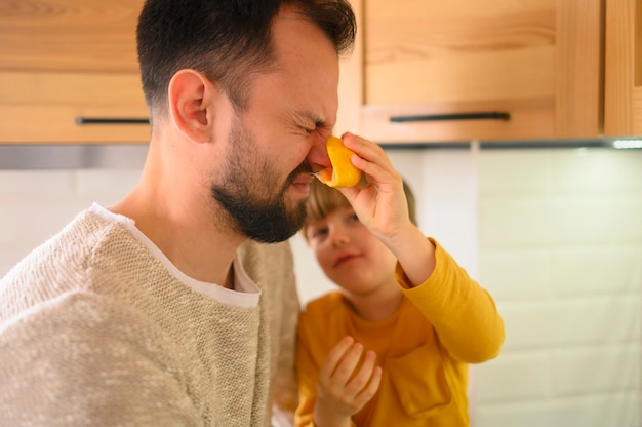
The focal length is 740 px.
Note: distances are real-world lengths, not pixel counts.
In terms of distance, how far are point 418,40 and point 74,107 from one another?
2.24 feet

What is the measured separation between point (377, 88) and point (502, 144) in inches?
12.5

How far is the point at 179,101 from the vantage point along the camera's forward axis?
990 mm

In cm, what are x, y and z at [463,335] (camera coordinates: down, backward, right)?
(19, -115, 22)

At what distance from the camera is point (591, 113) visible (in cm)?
119

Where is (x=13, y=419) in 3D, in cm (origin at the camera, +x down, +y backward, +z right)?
(21, -76, -32)

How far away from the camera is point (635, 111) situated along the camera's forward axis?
1.11 meters

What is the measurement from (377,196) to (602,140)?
1.67 ft

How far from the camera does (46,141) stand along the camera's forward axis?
1455 millimetres

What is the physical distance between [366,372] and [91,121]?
0.74 m

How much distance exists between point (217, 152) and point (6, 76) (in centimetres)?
64

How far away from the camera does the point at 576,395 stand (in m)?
1.57

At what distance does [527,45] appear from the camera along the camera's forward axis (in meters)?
1.28

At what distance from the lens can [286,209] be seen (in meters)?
1.05

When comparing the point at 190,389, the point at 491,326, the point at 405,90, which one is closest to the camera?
the point at 190,389

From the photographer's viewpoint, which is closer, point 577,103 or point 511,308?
point 577,103

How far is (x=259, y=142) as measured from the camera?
1.01 metres

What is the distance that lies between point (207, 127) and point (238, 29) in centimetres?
14

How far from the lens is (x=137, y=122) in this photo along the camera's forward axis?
1.48 m

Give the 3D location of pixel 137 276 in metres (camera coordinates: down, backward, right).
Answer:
(0.08, -0.92, -0.23)

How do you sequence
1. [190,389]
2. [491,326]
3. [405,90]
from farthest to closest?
[405,90] → [491,326] → [190,389]

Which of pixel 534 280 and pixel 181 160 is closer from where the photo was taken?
pixel 181 160

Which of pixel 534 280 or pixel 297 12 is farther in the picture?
pixel 534 280
